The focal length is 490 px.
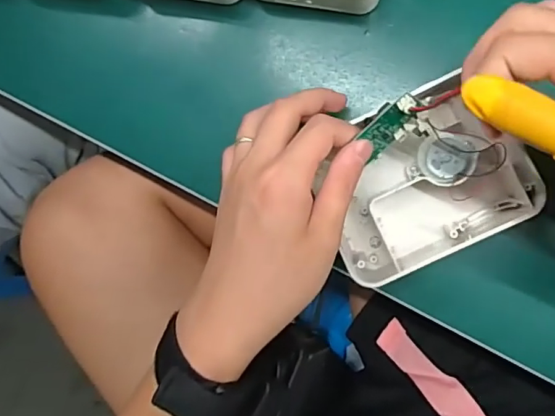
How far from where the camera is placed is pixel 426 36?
1.060 ft

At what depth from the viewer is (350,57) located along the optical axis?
336 mm

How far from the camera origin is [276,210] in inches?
10.16

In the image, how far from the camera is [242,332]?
26.6 cm

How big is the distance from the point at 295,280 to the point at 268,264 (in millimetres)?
19

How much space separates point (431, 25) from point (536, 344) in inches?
8.82

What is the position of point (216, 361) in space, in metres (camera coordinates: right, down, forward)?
(-0.028, 0.075, 0.269)

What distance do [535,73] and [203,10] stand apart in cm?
25.3

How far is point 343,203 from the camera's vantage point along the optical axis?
276 mm

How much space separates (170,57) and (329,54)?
0.406 feet

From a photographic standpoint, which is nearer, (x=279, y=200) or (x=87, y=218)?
(x=279, y=200)

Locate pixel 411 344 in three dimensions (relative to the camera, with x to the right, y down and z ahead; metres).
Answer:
(0.128, 0.123, 0.472)

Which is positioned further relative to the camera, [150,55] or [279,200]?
[150,55]

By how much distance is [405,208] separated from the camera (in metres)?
0.332

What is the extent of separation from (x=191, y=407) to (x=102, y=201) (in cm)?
22.8

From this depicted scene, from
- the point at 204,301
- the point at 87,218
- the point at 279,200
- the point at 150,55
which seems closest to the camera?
the point at 279,200

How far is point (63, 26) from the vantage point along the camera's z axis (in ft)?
1.265

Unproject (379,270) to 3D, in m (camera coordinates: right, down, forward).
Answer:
(0.070, 0.040, 0.334)

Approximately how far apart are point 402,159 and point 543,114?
0.150 metres

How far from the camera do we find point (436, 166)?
291mm

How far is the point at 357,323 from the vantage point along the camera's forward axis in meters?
0.535

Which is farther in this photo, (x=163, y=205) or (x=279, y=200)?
(x=163, y=205)

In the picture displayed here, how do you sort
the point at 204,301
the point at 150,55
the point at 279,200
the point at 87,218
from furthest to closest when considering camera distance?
1. the point at 87,218
2. the point at 150,55
3. the point at 204,301
4. the point at 279,200
